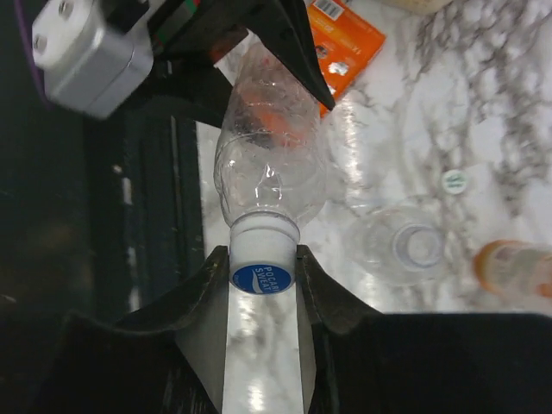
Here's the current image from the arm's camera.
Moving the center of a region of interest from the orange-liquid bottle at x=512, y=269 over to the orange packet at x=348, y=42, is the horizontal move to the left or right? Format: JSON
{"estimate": "left"}
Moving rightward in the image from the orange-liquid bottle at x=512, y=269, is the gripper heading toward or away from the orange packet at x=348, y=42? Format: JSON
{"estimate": "away from"}
